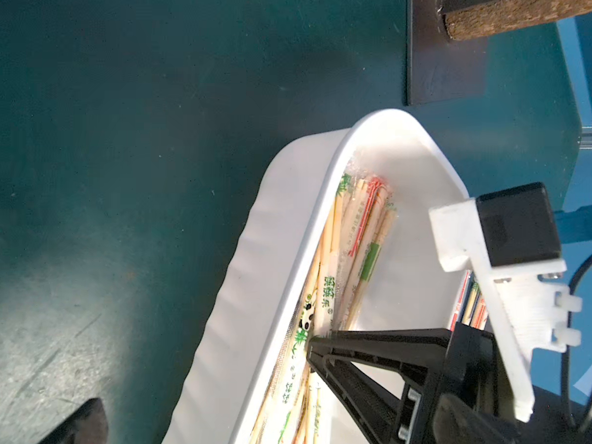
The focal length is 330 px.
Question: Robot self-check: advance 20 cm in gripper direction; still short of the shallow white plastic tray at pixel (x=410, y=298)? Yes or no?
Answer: No.

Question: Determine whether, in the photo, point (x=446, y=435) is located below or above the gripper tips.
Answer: Below.

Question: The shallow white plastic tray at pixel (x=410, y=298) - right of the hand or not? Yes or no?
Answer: Yes.

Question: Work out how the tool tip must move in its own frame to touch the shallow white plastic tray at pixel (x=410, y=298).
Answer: 9.9 cm to the right, 7.6 cm down, 12.0 cm forward.

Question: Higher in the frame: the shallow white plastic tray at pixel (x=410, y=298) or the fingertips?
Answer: The shallow white plastic tray at pixel (x=410, y=298).

